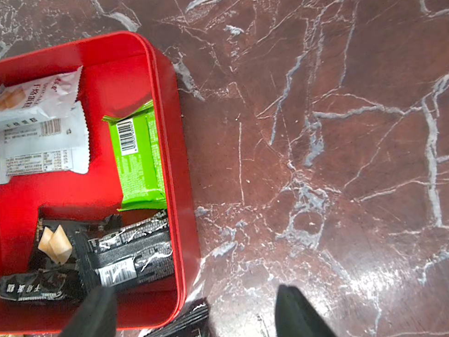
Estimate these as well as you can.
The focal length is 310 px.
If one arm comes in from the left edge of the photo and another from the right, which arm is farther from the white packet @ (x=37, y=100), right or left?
right
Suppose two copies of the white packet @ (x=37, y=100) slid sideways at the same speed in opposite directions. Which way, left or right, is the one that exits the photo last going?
right
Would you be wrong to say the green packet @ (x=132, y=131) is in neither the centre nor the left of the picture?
yes
